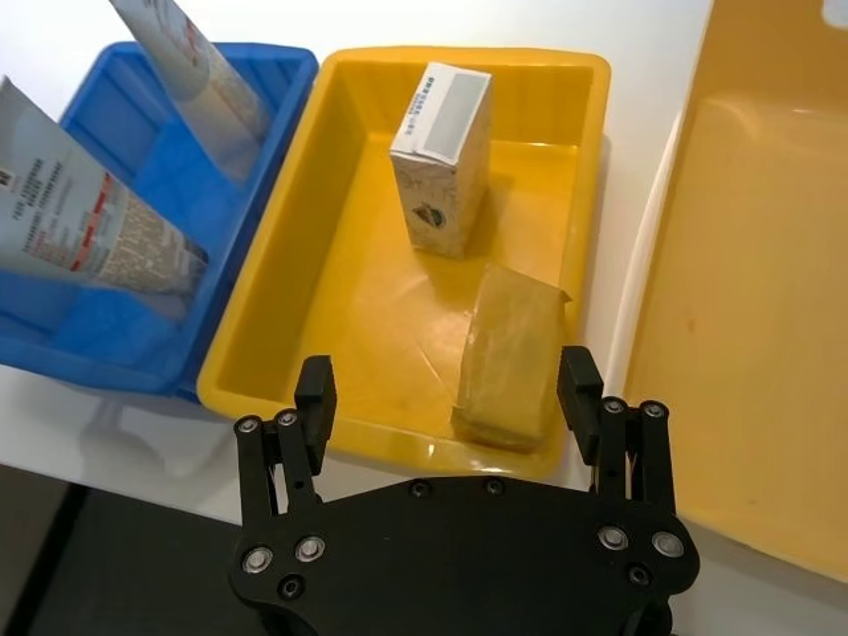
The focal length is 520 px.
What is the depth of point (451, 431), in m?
0.305
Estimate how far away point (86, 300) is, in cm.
38.0
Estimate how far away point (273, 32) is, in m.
0.465
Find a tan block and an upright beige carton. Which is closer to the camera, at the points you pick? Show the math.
Tan block: at (510, 350), depth ≈ 20.5 cm
Upright beige carton: at (444, 159), depth ≈ 25.2 cm
Comparison: 20.5 < 25.2
Closer: tan block
